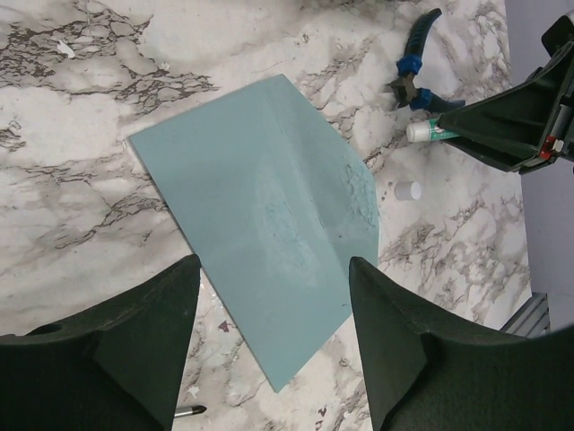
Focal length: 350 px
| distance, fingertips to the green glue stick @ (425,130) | 23.4 cm |
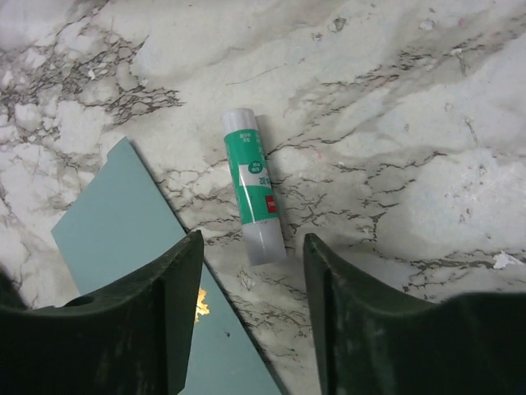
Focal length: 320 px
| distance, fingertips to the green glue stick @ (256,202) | 2.3 cm |
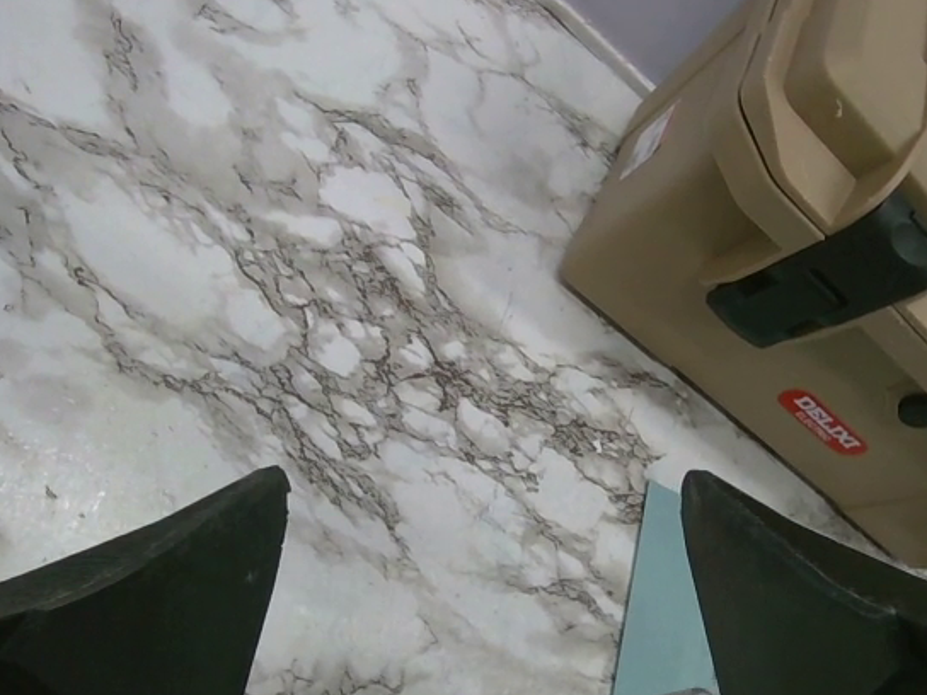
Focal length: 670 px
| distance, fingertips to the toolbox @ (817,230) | 23.0 cm |
